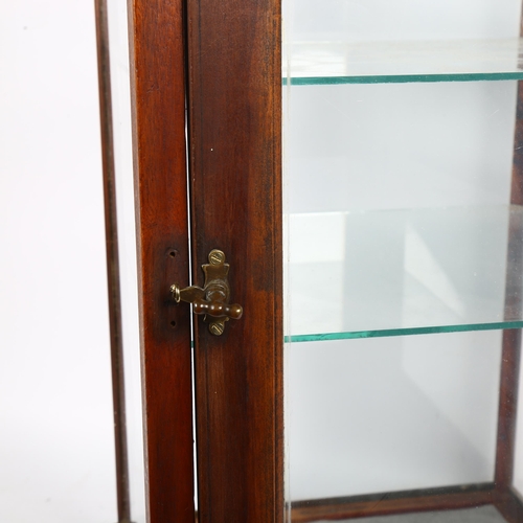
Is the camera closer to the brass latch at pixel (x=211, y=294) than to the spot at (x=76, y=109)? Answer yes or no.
yes
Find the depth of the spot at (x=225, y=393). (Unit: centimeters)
76.1 cm
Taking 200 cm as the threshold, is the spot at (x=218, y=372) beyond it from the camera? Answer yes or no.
no
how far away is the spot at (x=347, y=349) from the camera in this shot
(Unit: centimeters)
78.2 cm
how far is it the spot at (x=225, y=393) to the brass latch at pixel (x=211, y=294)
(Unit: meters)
0.073 m
